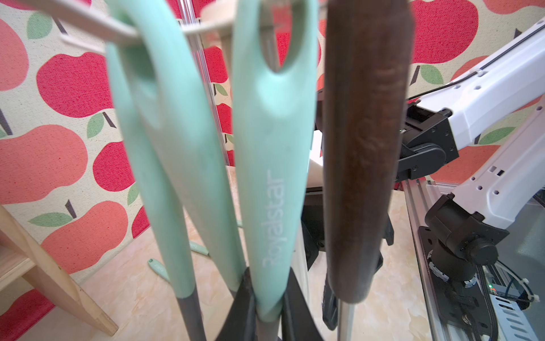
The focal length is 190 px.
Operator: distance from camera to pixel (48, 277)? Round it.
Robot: Approximately 11 inches.
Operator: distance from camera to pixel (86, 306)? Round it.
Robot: Approximately 12 inches.
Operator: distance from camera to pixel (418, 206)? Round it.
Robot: Approximately 21 inches.
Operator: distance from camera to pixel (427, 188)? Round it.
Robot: Approximately 23 inches.
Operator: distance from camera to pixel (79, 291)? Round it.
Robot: Approximately 12 inches.
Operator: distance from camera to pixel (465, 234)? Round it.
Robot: Approximately 12 inches.
